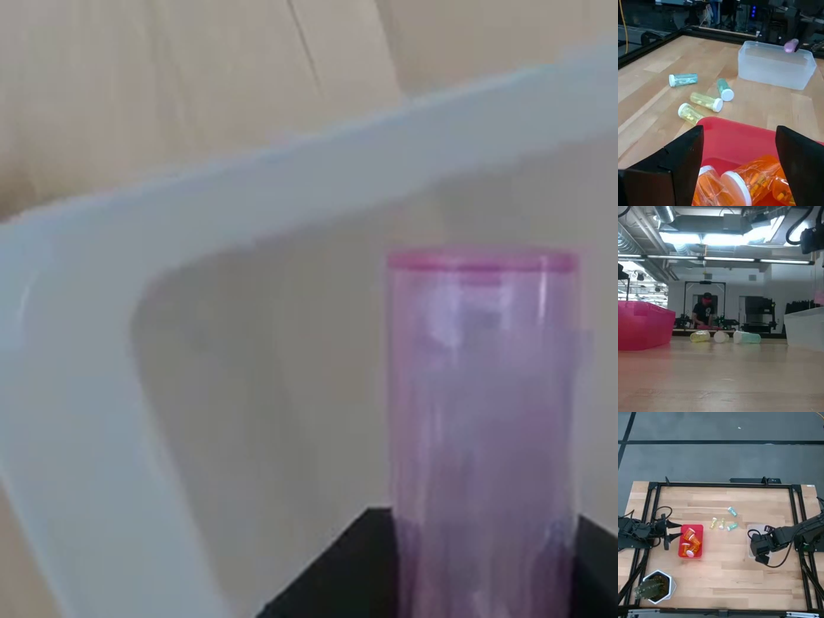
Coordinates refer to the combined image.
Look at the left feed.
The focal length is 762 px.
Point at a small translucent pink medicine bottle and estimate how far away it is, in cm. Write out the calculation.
Pixel: (477, 439)
Endpoints: (394, 514), (574, 514)
Apparent size = 574 − 394 = 180 px
Physical size ≈ 2.2 cm
Depth = focal length × physical size / apparent size = 762 × 2.2 / 180 = 9.3 cm
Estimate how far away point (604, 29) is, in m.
0.175
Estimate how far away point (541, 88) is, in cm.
17.5
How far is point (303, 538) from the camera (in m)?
0.184
